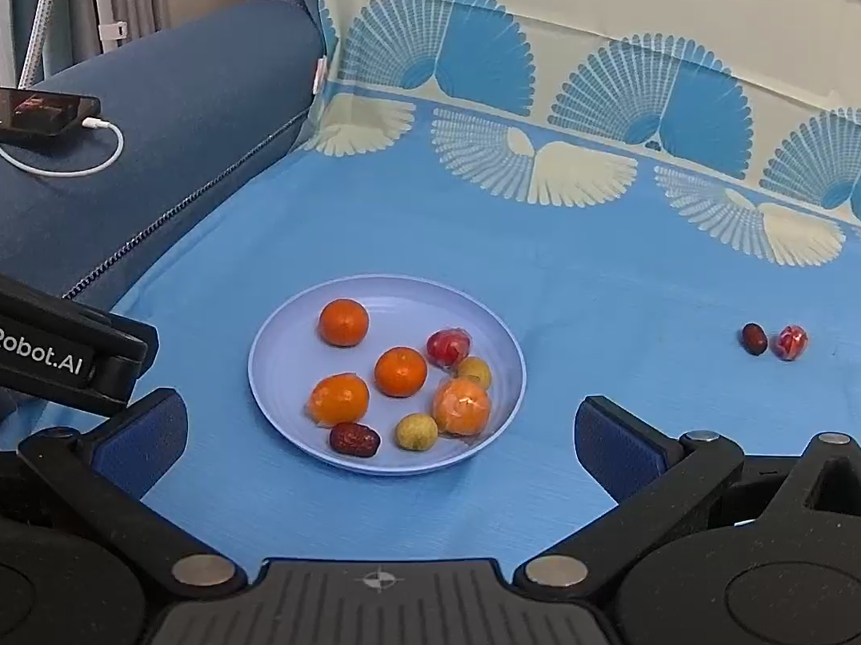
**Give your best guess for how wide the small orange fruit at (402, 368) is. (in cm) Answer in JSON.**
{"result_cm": 3.8}

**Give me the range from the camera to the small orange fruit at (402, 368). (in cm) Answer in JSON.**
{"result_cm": 42.1}

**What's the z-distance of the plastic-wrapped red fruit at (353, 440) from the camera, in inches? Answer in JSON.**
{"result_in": 14.8}

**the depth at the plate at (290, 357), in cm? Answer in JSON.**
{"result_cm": 45.2}

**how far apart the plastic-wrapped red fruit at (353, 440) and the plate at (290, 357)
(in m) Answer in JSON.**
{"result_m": 0.101}

